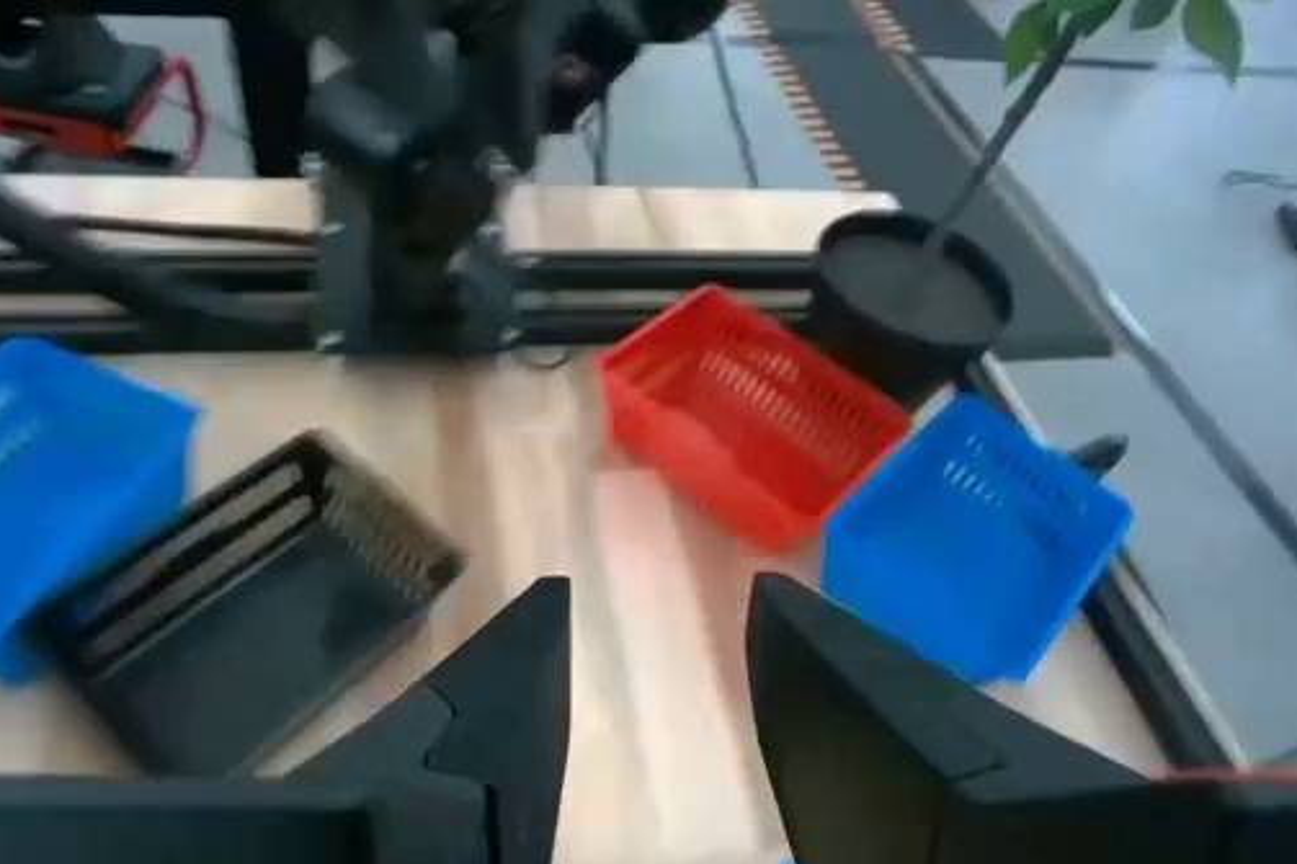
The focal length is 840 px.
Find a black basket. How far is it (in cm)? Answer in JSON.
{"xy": [207, 640], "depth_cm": 39.6}
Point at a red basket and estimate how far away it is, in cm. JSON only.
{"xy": [764, 429], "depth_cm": 52.9}
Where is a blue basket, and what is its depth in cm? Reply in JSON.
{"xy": [24, 475], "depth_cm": 43.7}
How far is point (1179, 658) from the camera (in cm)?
44.7
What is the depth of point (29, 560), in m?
0.409
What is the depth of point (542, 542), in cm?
45.7
